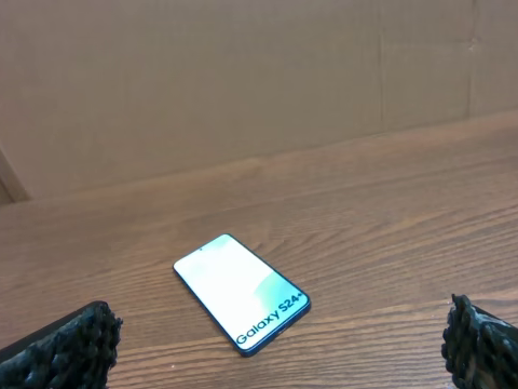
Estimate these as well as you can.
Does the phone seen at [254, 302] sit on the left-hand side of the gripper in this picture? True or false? True
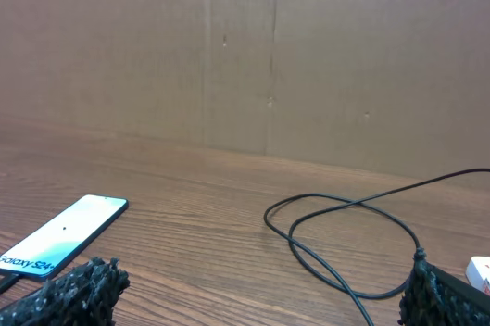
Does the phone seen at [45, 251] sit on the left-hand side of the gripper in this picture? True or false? True
